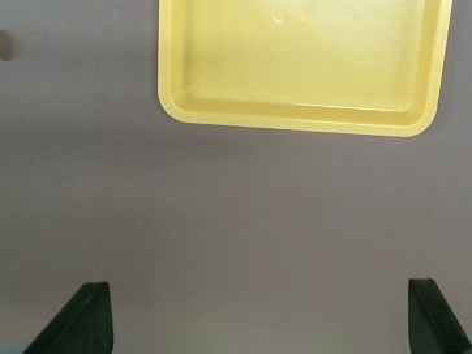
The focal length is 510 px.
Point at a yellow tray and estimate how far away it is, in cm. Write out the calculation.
Position in the image: (307, 4)
Endpoints: (160, 2), (447, 25)
Size in pixels = sqrt((447 - 160)**2 + (25 - 2)**2) = 288 px
Real size ~ 33.2 cm
Distance = focal length * real size / size in pixels = 510 * 33.2 / 288 = 58.8 cm
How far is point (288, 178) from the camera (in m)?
0.648
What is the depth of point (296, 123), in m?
0.605
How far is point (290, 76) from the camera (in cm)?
61.9
